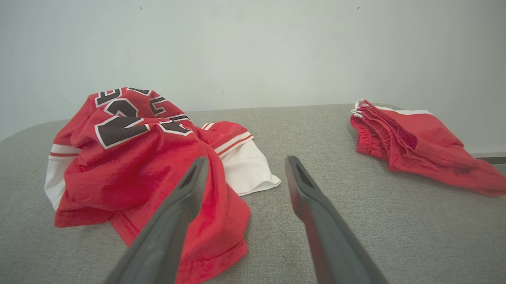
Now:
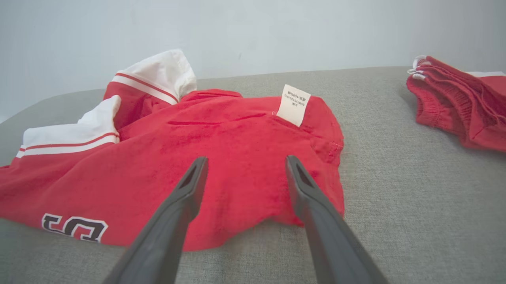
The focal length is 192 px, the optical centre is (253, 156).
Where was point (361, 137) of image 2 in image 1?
[312, 164]
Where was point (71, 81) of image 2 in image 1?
[61, 109]
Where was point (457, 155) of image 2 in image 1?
[384, 177]
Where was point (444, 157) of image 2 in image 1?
[373, 178]
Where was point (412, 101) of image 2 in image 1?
[355, 135]
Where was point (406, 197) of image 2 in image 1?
[340, 209]
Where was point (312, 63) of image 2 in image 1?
[284, 98]
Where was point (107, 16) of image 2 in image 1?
[102, 54]
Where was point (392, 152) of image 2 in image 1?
[334, 175]
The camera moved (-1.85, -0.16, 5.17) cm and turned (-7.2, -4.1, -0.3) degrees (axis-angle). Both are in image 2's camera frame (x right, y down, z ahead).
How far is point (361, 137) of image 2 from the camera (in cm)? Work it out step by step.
Same point in image 1: (312, 164)
Lens distortion: small
Without the rotation = (312, 164) rotated by (7.2, 4.1, 0.3) degrees = (328, 140)
Disparity in x = 328 - 361 = -33 px
Pixels from centre = 328 - 253 = 75 px
Depth = (focal length * move right - pixels from centre * move ahead) / disparity = (192 * (-1.85) - 75 * 5.17) / (-33) = (-355.2 - 387.75) / (-33) = -742.95 / (-33) = 22.5 cm
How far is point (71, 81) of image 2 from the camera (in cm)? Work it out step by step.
Same point in image 1: (61, 109)
Lens distortion: too large to triangulate
Depth by eye ≈ 65.3 cm
